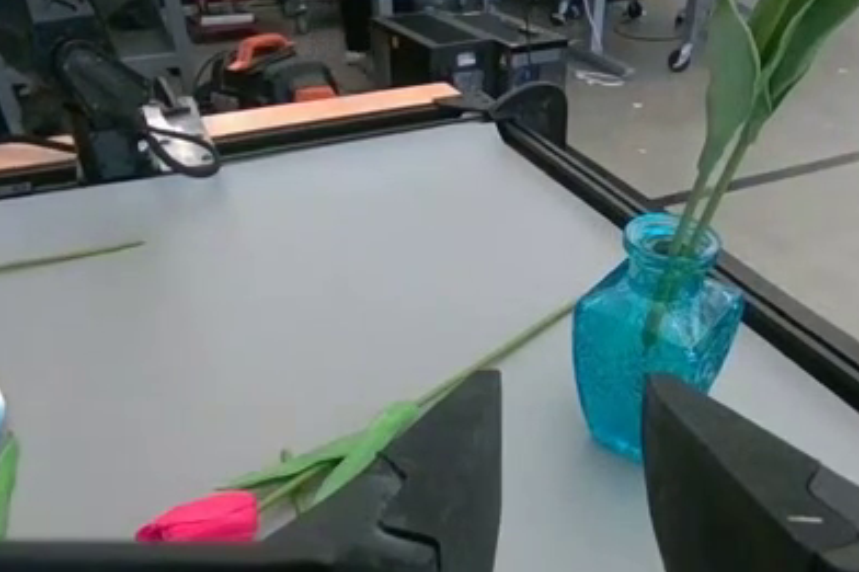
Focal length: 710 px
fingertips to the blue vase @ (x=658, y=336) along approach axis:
201 millimeters
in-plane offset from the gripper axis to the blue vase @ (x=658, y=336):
right by 58 millimeters, down by 87 millimeters
